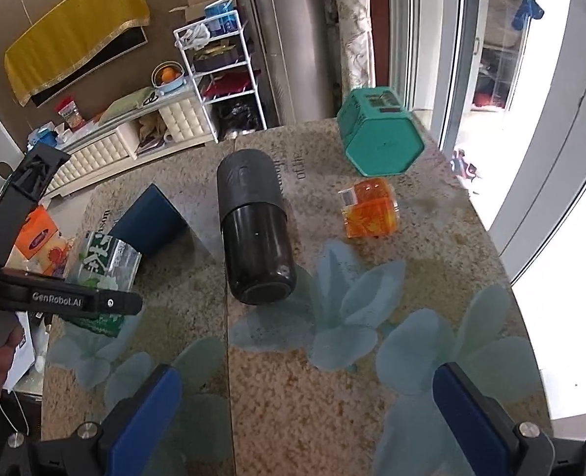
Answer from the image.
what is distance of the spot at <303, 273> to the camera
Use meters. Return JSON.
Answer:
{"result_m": 0.333}
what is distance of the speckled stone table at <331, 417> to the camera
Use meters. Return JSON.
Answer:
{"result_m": 0.237}
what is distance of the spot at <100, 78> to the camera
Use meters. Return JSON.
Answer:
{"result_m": 1.548}
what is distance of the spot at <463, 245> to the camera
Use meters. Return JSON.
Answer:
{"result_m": 0.320}
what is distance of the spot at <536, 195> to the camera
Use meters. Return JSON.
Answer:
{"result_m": 0.527}
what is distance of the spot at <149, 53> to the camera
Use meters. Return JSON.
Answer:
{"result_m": 1.504}
